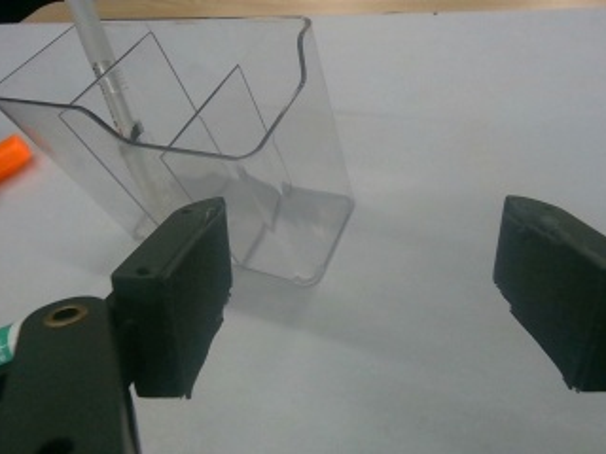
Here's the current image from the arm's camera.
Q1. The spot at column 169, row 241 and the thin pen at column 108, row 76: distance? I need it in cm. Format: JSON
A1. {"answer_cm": 12.9}

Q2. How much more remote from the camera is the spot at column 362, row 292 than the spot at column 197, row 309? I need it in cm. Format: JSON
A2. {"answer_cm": 10.8}

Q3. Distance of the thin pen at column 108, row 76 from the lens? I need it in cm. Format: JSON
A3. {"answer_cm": 17.8}

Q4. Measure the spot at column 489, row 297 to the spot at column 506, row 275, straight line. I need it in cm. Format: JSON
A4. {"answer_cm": 9.1}

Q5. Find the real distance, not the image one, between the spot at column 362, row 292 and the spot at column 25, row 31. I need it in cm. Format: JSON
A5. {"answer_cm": 56.5}

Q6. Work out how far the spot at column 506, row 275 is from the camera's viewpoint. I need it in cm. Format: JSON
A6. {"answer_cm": 9.1}

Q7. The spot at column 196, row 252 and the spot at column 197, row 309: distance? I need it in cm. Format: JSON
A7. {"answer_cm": 1.1}

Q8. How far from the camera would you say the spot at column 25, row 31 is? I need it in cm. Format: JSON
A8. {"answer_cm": 52.7}

